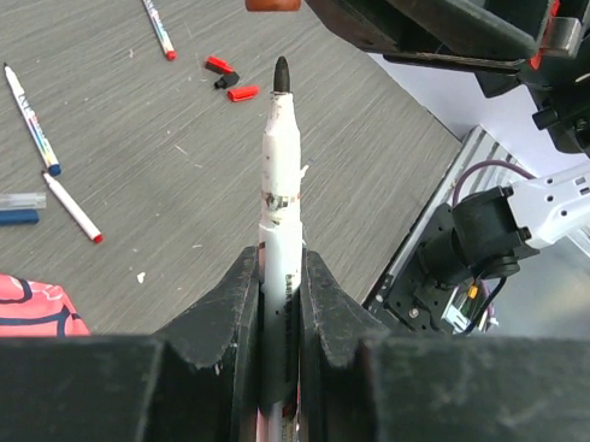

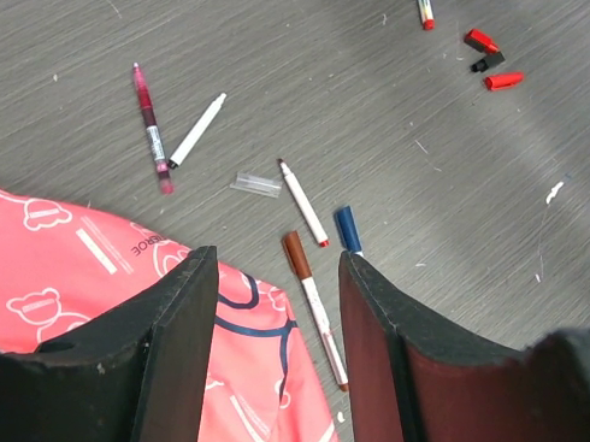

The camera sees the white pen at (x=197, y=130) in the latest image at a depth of four hundred six millimetres.
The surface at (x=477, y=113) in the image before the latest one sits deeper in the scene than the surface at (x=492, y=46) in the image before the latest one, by six hundred sixty-four millimetres.
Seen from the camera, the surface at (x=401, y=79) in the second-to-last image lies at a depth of seven hundred sixty-one millimetres.
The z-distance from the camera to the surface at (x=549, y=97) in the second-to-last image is two hundred forty-five millimetres.
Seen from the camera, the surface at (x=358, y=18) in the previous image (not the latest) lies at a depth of one hundred twenty-five millimetres.
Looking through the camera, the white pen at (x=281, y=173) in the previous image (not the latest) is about ninety-eight millimetres away.
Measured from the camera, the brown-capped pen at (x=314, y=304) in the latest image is four hundred three millimetres away.
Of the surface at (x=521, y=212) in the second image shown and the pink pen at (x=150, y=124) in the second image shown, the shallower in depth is the pink pen at (x=150, y=124) in the second image shown.
